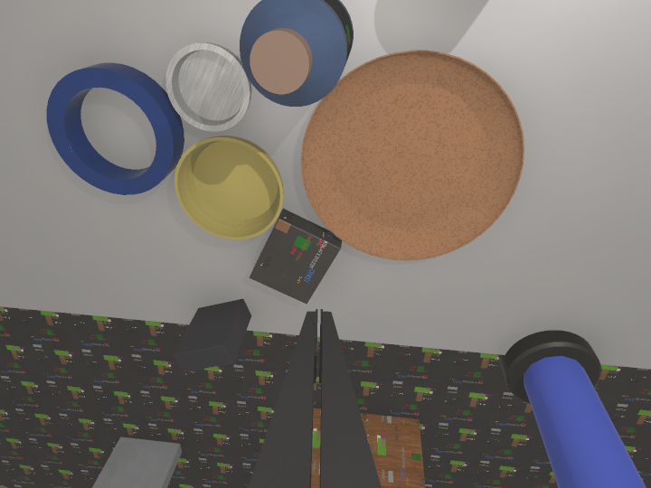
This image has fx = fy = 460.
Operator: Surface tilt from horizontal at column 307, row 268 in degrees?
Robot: about 0°
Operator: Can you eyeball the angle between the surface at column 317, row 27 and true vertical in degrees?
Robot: about 34°
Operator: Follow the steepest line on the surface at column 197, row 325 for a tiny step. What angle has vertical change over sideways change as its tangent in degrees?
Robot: about 90°
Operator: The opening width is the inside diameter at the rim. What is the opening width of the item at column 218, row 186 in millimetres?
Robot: about 87 mm
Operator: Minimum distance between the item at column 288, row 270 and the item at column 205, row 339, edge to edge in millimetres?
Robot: about 43 mm
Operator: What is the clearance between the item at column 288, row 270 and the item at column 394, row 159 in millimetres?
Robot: about 4 mm
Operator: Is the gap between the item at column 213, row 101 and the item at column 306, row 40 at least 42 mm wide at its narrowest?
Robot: no
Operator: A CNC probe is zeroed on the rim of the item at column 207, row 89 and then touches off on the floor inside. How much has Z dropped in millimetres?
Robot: about 11 mm
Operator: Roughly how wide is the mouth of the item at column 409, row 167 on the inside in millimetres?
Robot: about 174 mm
